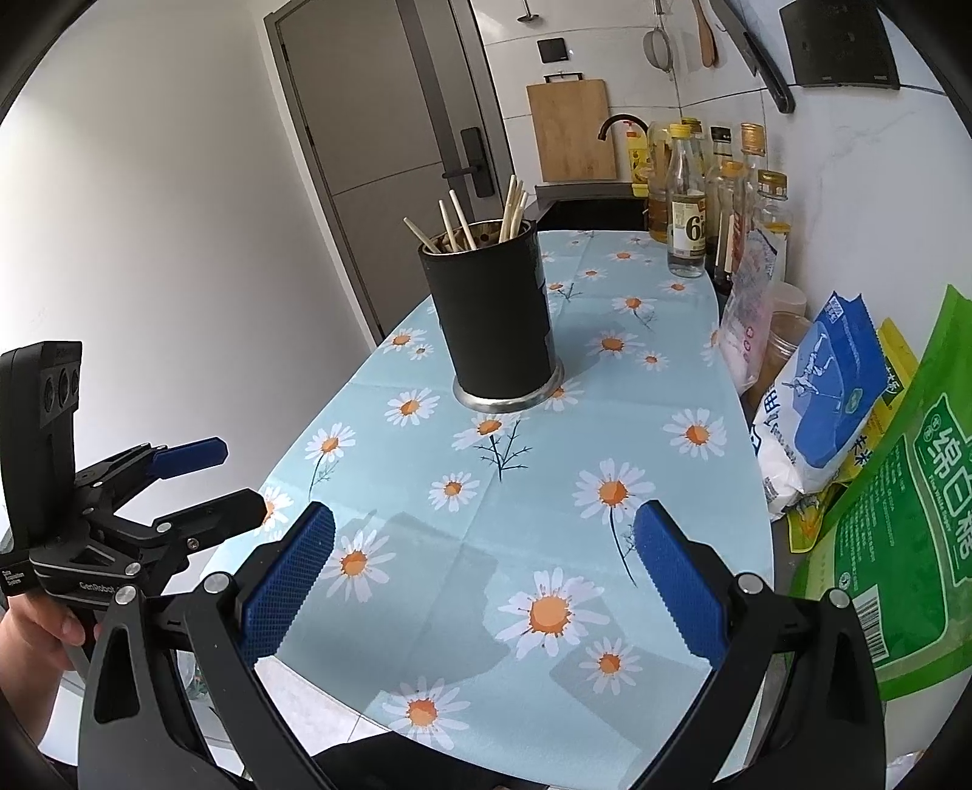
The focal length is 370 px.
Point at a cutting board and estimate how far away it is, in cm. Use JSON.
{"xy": [568, 110], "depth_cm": 89.6}
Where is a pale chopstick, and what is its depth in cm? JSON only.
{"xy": [447, 220], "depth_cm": 33.5}
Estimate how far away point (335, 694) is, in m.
0.181
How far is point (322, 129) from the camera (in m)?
1.184
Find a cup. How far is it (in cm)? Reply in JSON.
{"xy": [487, 291], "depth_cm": 29.1}
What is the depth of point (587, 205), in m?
1.049
